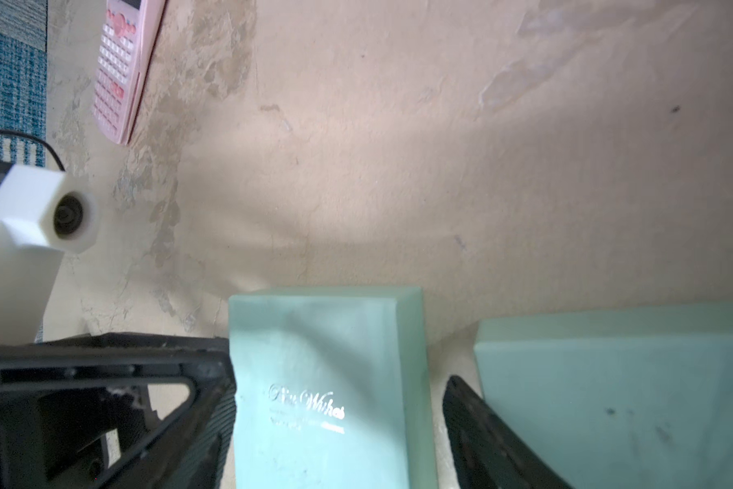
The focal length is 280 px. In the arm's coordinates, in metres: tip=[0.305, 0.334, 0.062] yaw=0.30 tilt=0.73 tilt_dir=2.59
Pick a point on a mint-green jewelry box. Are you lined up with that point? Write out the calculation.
Mint-green jewelry box: at (323, 338)
Spot straight below the gripper: (352, 387)
Offset right in the image ≈ -0.013 m
Offset up in the image ≈ 0.016 m
Image right, in the arm's axes = (cos(yaw), sin(yaw)) = (cos(0.30), sin(0.30)) = (0.955, 0.296)
Image up, in the arm's axes = (-sin(yaw), cos(yaw)) = (-0.296, 0.955)
Move = offset right * image right + offset up * image up = -0.013 * (0.955, 0.296) + 0.016 * (-0.296, 0.955) = (-0.017, 0.011) m
Goal = tip + move = (0.305, 0.334) + (-0.017, 0.011) = (0.288, 0.345) m
Distance to move = sqrt((-0.017)^2 + 0.011^2) = 0.02025 m
Lined up (within 0.02 m)? 0.02025 >= 0.02, so no
